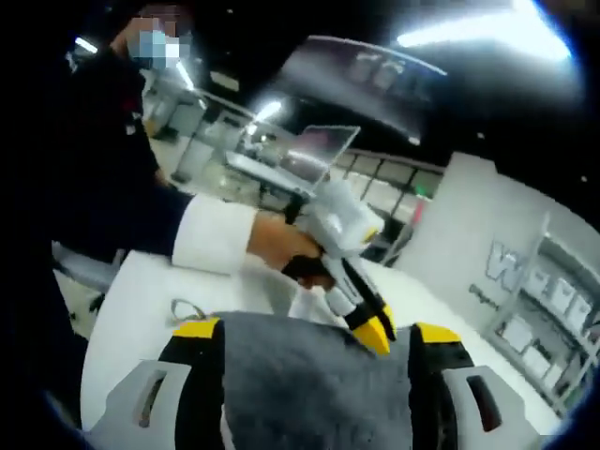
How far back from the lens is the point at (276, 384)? 0.116 metres.
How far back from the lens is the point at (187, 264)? 0.199 metres.
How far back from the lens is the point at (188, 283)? 0.184 metres.
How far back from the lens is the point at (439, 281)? 2.216 metres.
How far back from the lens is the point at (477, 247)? 1.917 metres.
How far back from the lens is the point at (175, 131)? 3.136 metres.
